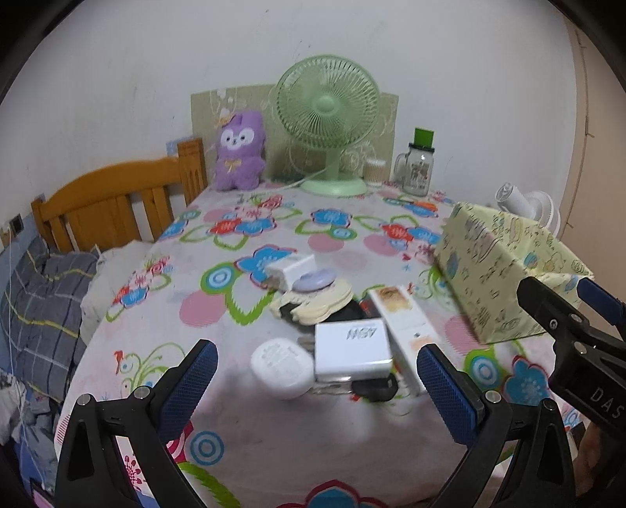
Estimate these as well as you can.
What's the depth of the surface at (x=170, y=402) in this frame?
6 centimetres
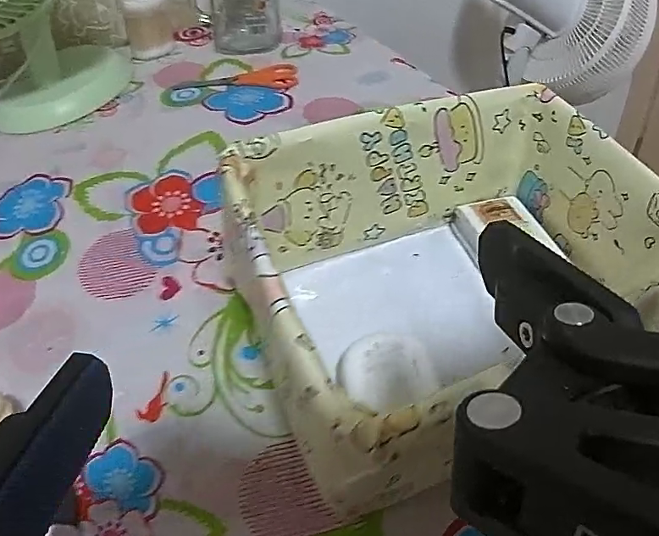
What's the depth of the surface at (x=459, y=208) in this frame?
31 centimetres
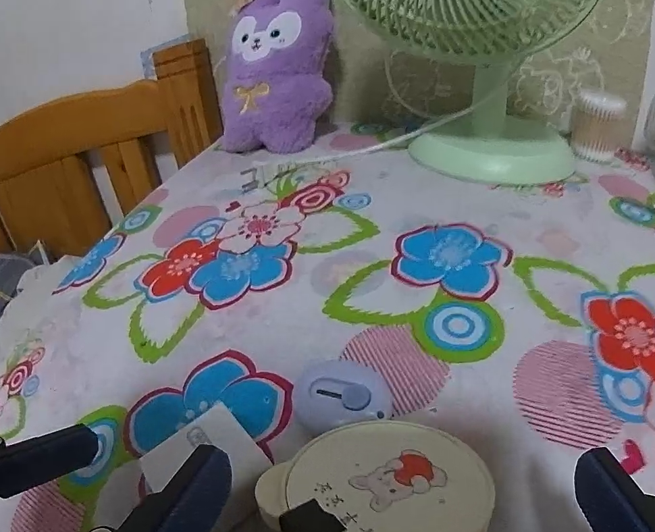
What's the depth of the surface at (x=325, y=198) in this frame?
35 centimetres
